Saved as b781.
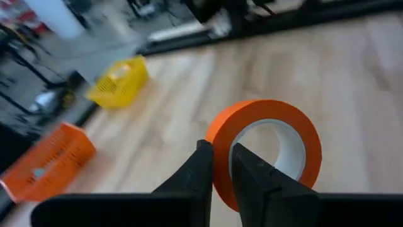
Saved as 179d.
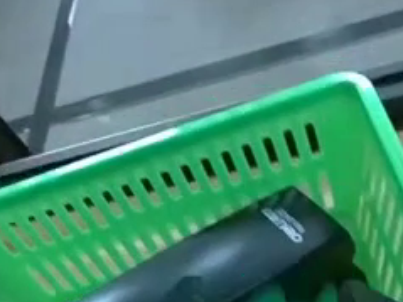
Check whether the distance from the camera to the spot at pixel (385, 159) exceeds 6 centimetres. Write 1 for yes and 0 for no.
1
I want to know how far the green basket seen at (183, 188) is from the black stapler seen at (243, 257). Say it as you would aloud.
Four centimetres.
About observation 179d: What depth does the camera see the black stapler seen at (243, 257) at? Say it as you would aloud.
Fourteen centimetres.
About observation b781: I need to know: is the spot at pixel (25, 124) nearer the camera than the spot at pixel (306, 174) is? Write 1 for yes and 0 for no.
0
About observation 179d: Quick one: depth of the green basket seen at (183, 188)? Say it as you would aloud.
Seventeen centimetres.
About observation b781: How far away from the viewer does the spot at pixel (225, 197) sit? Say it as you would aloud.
Ten centimetres.
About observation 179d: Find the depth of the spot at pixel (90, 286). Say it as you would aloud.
Nineteen centimetres.
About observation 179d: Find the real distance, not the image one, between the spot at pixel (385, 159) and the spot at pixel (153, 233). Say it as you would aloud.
Eight centimetres.
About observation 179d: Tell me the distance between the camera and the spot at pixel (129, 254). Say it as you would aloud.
Eighteen centimetres.
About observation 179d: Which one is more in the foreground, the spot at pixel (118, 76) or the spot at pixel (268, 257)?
The spot at pixel (268, 257).
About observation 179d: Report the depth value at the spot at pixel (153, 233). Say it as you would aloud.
Eighteen centimetres.
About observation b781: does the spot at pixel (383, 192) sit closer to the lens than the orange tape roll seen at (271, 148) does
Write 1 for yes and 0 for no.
1
